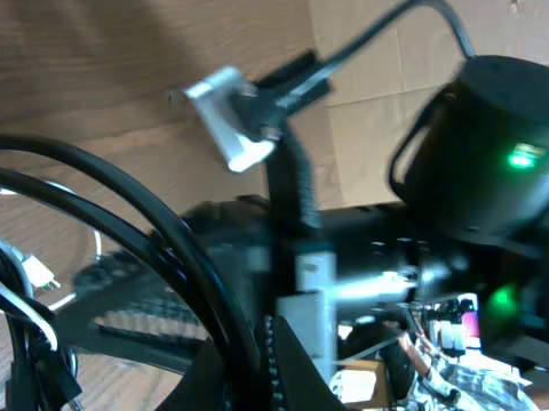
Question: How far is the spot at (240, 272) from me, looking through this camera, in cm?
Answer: 13.7

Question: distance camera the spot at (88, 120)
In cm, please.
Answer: 29.4

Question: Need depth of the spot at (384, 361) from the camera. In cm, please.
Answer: 201.5

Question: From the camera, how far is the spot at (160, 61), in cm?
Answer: 37.4

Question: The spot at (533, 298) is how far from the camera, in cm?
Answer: 17.2

